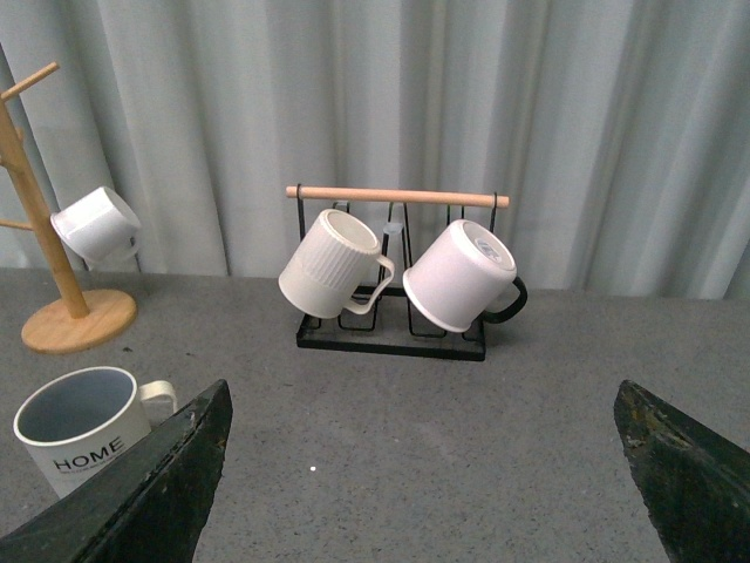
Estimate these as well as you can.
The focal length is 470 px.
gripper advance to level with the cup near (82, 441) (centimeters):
15
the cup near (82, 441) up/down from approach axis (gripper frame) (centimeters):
down by 19
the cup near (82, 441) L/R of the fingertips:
left
